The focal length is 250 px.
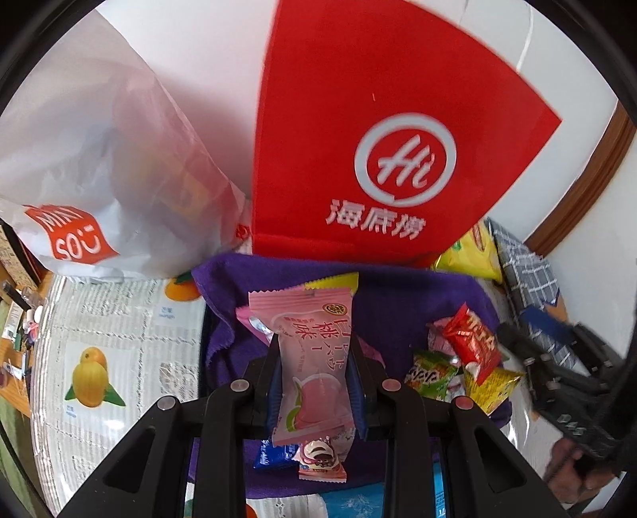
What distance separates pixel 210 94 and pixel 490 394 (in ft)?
1.373

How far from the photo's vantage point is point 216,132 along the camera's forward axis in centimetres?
23.1

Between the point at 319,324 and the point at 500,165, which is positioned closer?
the point at 319,324

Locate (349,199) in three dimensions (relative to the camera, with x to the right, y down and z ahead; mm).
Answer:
(29, -64, 194)

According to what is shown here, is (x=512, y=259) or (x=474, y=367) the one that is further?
(x=512, y=259)

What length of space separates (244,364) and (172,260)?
0.115m

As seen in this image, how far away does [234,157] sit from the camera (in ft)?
0.861

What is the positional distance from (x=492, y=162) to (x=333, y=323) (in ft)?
0.608

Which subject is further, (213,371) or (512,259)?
(512,259)

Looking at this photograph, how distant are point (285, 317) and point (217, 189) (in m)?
0.166

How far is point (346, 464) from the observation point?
168 millimetres

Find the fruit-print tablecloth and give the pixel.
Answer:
(100,339)

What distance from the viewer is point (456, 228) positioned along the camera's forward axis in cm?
22.1

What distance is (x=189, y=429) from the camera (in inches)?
2.47

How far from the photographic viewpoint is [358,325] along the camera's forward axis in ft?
0.815

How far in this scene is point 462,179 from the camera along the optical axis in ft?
0.552

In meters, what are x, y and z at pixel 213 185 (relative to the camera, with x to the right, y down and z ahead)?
(-0.093, -0.084, 0.203)

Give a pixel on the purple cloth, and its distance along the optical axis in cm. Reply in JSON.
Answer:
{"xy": [398, 303], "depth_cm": 27.4}

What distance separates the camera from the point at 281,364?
0.098m

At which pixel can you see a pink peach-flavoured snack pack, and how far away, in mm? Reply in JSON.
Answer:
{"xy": [315, 367], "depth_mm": 97}

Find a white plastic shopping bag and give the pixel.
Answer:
(100, 167)
